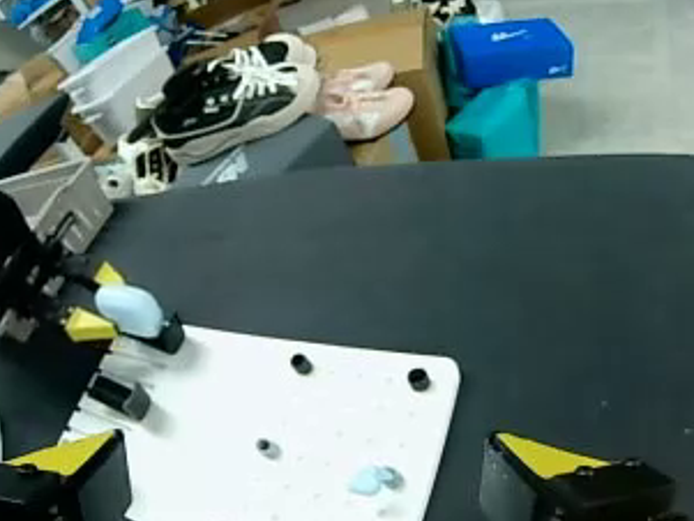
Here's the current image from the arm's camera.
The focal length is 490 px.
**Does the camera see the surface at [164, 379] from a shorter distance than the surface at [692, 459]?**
nope

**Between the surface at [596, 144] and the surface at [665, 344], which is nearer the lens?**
the surface at [665, 344]

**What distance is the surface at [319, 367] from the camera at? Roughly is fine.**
31 cm

